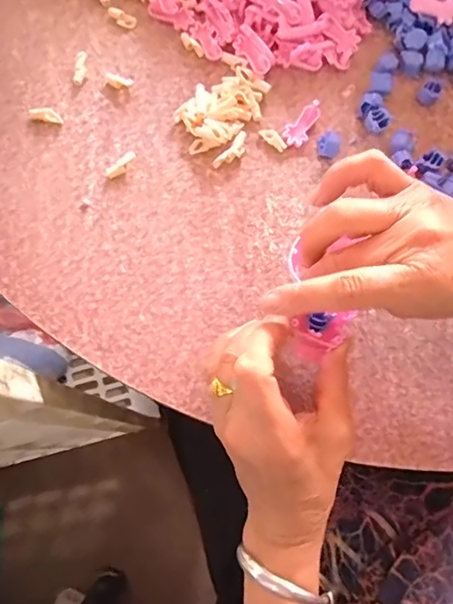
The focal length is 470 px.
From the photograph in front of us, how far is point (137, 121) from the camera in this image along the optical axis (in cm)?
37.6

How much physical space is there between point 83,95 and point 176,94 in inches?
2.98

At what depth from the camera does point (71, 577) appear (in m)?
0.951

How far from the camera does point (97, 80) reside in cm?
38.5

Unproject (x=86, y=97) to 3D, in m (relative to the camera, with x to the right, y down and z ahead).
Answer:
(-0.114, -0.166, 0.381)

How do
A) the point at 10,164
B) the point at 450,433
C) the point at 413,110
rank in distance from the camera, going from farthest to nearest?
the point at 413,110 > the point at 10,164 > the point at 450,433

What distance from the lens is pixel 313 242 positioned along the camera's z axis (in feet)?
0.821

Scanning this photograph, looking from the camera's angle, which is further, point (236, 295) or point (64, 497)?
point (64, 497)

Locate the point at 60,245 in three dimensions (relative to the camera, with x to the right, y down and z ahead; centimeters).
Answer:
(-12.1, -4.1, 34.3)

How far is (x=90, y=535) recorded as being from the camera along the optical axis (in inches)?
37.75

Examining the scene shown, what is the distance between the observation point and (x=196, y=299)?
1.100 ft

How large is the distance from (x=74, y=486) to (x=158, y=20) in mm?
852

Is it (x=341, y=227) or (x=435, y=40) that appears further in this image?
(x=435, y=40)

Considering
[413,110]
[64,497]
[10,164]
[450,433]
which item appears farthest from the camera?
[64,497]

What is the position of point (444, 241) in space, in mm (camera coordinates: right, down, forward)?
(106, -29, 226)

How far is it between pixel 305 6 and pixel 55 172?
0.799ft

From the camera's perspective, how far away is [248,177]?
364 mm

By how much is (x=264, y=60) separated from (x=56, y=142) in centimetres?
18.1

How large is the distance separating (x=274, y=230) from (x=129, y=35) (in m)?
0.218

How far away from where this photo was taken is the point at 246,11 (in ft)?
1.293

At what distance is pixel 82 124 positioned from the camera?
373mm

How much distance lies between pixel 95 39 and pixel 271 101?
160 millimetres
